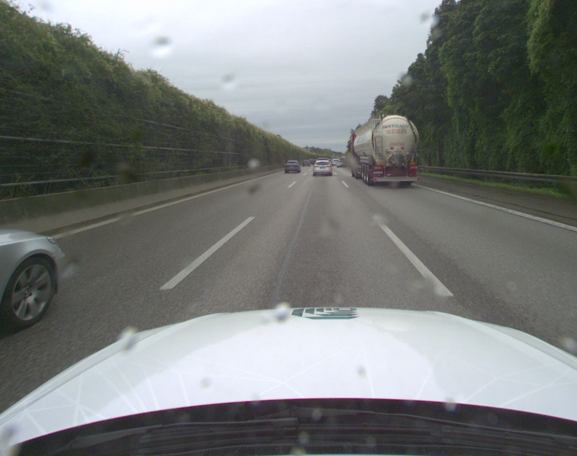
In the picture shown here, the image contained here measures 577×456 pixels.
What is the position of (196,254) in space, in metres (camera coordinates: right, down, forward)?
(-1.46, 0.39, 6.75)

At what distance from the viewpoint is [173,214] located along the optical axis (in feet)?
38.7

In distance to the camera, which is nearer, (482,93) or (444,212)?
(444,212)

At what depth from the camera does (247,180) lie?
95.5ft

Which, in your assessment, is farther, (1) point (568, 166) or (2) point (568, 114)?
(1) point (568, 166)

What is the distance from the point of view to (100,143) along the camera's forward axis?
12141 mm

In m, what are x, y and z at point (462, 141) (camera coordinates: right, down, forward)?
(14.01, -6.80, 30.28)

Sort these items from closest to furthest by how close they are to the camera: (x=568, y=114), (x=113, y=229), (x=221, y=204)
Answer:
1. (x=113, y=229)
2. (x=221, y=204)
3. (x=568, y=114)

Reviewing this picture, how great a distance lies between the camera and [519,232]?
777 cm

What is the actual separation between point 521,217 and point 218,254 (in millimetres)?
7538

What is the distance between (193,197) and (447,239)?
1169cm

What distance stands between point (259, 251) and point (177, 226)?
130 inches

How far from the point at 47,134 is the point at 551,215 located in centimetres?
1266

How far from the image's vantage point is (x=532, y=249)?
6361mm

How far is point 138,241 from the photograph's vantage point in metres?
7.94

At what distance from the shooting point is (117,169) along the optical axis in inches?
521

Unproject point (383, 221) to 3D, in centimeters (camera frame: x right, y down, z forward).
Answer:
(232, -18, 960)

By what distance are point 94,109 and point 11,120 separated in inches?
119

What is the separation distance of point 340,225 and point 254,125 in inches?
1129

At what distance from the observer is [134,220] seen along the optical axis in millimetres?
10762

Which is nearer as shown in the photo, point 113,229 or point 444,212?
point 113,229

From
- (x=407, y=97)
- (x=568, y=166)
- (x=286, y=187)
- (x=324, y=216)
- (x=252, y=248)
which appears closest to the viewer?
(x=252, y=248)

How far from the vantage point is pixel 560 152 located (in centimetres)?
1718
